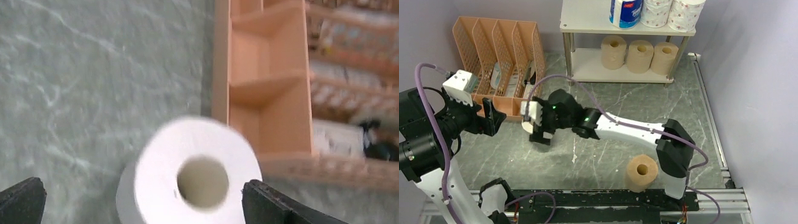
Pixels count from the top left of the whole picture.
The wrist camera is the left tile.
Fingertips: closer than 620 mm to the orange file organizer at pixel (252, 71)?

Yes

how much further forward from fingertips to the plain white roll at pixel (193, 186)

6.3 cm

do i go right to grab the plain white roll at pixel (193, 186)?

Yes

